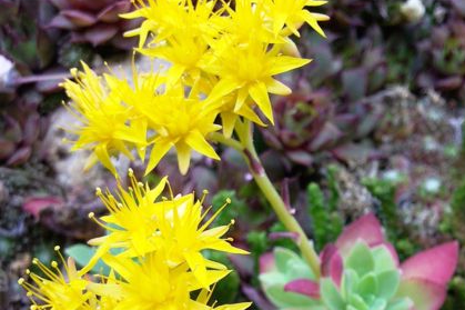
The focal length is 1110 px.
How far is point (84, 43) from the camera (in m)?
0.329
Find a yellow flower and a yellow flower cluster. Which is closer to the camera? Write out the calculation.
Yellow flower: pixel (162, 229), depth ≈ 18.3 cm
Yellow flower cluster: pixel (195, 68), depth ≈ 20.9 cm
Depths: 18.3 < 20.9
Closer: yellow flower
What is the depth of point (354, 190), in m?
0.309
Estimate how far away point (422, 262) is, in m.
0.259
